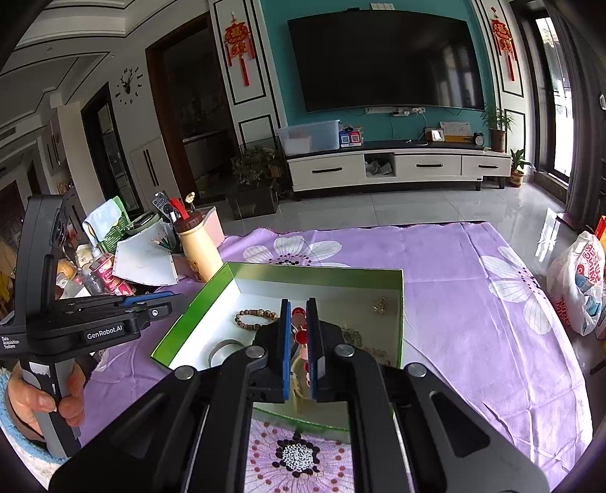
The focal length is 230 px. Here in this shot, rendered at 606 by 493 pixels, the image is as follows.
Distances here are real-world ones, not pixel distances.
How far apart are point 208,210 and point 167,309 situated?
44.2 cm

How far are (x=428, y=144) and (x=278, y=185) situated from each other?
131.7cm

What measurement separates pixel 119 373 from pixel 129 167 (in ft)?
10.196

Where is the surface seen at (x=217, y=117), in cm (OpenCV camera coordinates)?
(-135.0, -210.8, 322.8)

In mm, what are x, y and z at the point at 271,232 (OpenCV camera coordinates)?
(-71, -35, 583)

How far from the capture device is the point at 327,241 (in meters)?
0.511

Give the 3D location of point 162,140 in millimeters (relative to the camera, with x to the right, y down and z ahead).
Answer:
(-1547, -1191, 2097)

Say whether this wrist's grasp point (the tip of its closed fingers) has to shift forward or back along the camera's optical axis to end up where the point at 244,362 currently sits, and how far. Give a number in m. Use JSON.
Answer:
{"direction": "back", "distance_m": 0.056}

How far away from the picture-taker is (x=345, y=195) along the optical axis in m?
1.887

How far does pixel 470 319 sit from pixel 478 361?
0.235 feet

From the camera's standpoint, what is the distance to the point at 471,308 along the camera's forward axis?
10.66 inches

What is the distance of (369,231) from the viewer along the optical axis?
516mm

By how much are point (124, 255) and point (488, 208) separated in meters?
2.065

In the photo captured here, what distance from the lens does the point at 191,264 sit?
44.5 centimetres

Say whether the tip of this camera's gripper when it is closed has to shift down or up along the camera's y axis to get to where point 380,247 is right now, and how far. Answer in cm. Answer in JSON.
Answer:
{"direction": "up", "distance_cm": 3.4}

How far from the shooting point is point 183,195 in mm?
2483

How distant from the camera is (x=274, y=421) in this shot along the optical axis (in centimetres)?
18.4

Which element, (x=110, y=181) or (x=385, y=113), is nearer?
(x=385, y=113)

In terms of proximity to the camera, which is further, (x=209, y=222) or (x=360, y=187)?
(x=360, y=187)

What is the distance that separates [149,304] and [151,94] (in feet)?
9.373

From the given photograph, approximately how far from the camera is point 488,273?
0.314 metres

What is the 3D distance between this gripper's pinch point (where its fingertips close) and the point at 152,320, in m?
0.122

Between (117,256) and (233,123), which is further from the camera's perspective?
(233,123)

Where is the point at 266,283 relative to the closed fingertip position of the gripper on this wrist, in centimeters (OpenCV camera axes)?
(-5.4, 2.3, 24.2)

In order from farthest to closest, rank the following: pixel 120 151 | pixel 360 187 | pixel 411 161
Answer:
pixel 120 151 > pixel 360 187 > pixel 411 161

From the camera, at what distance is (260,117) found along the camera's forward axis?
6.107 ft

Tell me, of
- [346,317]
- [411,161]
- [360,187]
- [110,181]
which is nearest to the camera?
[346,317]
